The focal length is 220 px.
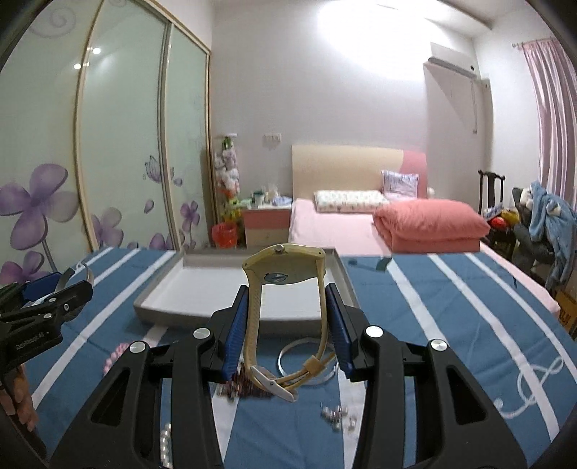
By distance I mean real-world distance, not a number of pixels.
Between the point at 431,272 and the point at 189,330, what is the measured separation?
0.45 m

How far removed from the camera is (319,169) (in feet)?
6.99

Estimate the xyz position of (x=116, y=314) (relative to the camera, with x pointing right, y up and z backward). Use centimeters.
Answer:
(-29.3, -13.7, -27.6)

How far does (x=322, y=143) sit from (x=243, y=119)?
0.85 metres

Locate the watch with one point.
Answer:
(285,289)

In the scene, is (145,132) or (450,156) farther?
(450,156)

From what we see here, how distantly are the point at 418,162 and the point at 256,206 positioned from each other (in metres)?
1.76

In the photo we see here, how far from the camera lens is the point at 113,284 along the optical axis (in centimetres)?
35.9

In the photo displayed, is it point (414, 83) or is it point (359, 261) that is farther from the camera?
point (414, 83)

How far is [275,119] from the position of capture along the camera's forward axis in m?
2.05

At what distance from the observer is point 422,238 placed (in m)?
1.05

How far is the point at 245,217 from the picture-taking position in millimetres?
2067

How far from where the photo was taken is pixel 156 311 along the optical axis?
0.26 meters

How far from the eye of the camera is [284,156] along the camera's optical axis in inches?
85.78

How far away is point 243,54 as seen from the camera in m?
1.80

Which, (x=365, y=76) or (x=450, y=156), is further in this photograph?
(x=450, y=156)

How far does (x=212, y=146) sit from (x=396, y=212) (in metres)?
1.88

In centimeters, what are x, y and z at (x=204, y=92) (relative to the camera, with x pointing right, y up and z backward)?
(-88.3, 148.8, -188.4)
